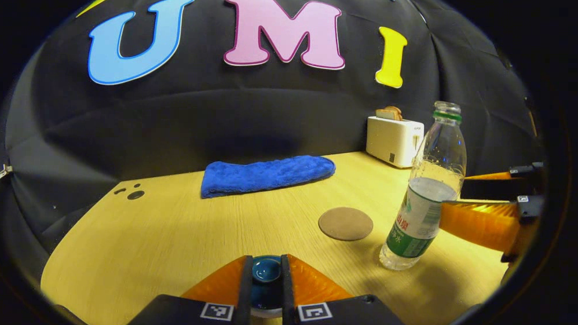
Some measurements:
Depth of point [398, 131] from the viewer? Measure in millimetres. roughly 496 mm
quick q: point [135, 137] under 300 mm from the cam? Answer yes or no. no
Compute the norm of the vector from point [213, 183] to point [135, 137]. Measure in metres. roughly 0.291 m
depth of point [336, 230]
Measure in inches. roughly 10.8 in
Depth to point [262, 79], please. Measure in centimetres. roughly 45.0 cm
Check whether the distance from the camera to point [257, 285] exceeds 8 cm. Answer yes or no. yes
